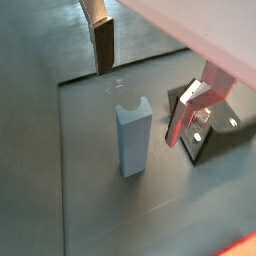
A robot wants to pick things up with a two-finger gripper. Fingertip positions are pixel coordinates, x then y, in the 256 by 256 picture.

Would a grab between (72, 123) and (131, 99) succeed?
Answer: No

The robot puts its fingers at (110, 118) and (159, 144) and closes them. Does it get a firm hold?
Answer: Yes

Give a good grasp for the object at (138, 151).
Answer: [[100, 146], [163, 119]]

